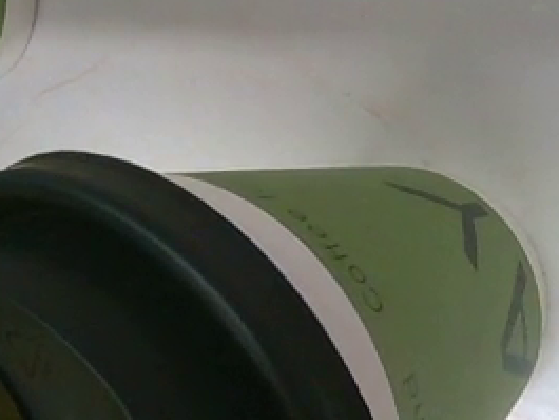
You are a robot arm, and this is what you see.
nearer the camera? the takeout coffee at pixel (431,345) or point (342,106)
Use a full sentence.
Of the takeout coffee at pixel (431,345) and point (342,106), the lower depth value goes to the takeout coffee at pixel (431,345).
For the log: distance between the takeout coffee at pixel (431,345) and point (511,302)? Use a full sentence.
The takeout coffee at pixel (431,345) and point (511,302) are 5 cm apart.
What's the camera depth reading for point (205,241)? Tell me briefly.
Point (205,241) has a depth from the camera of 9 cm.
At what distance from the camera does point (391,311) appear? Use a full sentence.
From the viewpoint of this photo, point (391,311) is 11 cm away.
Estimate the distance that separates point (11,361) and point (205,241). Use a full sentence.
The direct distance between point (11,361) and point (205,241) works out to 3 cm.
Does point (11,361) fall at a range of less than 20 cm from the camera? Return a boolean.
true
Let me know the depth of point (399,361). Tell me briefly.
The range from the camera to point (399,361) is 11 cm.
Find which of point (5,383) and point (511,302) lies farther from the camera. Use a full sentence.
From the camera's viewpoint, the farther of point (5,383) and point (511,302) is point (511,302).
